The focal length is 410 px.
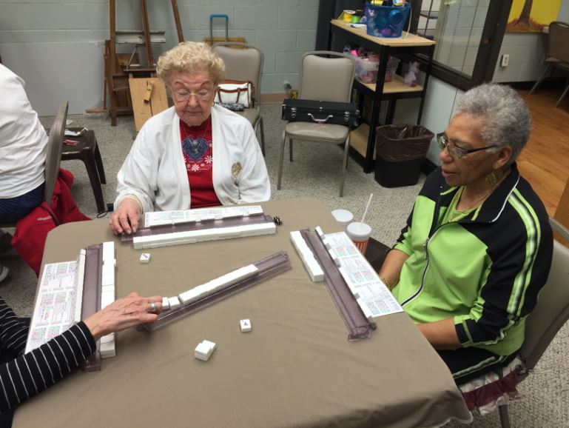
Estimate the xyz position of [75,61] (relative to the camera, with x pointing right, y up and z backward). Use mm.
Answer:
(-2113, 1542, -4141)

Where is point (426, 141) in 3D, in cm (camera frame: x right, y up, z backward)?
(107, 55, -310)

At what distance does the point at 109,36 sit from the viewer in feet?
13.4

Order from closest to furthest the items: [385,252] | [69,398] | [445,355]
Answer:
1. [69,398]
2. [445,355]
3. [385,252]

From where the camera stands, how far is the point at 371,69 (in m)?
3.32

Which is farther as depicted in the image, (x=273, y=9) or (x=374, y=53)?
(x=273, y=9)

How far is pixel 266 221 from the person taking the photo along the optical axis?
139cm

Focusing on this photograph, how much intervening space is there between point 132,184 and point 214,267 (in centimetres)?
66

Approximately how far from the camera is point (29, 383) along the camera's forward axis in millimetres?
837

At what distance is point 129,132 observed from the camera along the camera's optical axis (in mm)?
4047

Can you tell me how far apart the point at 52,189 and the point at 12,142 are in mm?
289

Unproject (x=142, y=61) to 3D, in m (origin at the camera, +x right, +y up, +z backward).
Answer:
(-1.47, 1.58, -4.25)

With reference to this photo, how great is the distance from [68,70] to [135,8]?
931 millimetres

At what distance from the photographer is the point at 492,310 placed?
1.12m

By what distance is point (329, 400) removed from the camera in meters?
0.85

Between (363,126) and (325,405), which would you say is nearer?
(325,405)

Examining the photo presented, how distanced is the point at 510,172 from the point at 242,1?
3929mm

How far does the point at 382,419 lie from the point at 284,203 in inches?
32.7

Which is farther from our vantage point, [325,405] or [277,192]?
[277,192]

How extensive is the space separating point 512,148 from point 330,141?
1981 mm

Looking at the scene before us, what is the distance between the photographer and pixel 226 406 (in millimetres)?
830

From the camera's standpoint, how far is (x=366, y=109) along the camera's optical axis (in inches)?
153

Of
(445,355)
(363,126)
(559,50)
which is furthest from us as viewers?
(559,50)
